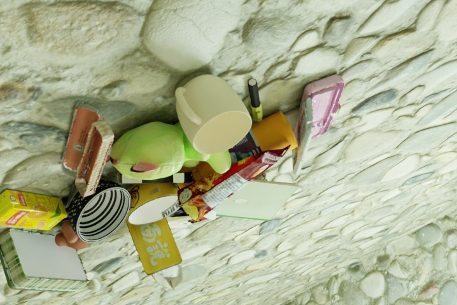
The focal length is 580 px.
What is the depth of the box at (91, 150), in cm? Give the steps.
Edge pixels: (97, 111), (77, 191)
Real size ≈ 12.8 cm
Size in the image = √((97 − 77)² + (191 − 111)²) = 82 px
Depth = focal length × real size / size in the image = 580 × 12.8 / 82 = 90.5 cm
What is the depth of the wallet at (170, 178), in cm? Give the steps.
Edge pixels: (120, 180), (192, 177)
Real size ≈ 12.9 cm
Size in the image = √((192 − 120)² + (180 − 177)²) = 72 px
Depth = focal length × real size / size in the image = 580 × 12.9 / 72 = 103.9 cm
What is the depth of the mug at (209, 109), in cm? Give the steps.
Edge pixels: (191, 79), (232, 147)
Real size ≈ 11.9 cm
Size in the image = √((232 − 191)² + (147 − 79)²) = 79 px
Depth = focal length × real size / size in the image = 580 × 11.9 / 79 = 87.4 cm
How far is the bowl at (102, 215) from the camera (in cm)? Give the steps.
Edge pixels: (71, 226), (130, 194)
Real size ≈ 12.2 cm
Size in the image = √((130 − 71)² + (226 − 194)²) = 67 px
Depth = focal length × real size / size in the image = 580 × 12.2 / 67 = 105.6 cm
